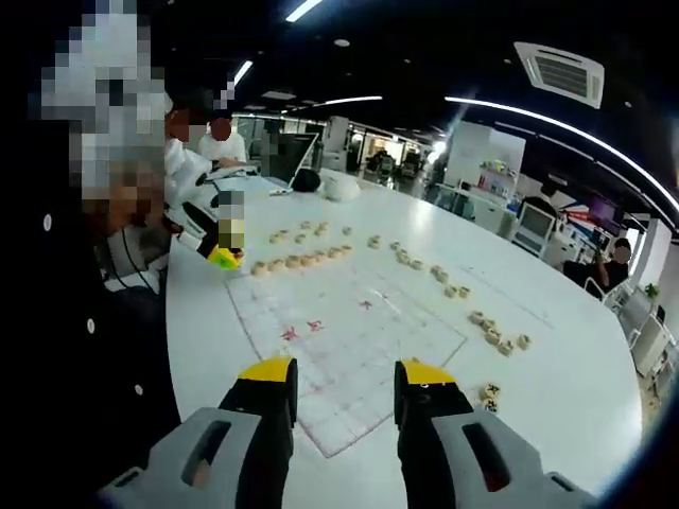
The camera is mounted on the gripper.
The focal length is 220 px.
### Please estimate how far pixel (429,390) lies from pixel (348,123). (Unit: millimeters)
~5923 mm

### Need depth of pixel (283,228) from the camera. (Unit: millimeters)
~513 mm

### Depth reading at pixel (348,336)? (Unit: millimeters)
~256 mm

